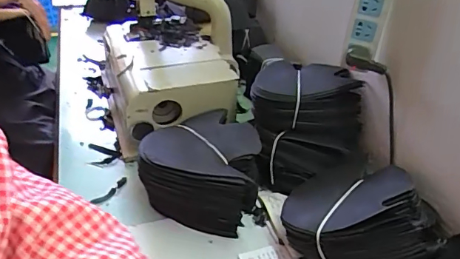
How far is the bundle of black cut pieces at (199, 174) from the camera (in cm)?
76.1
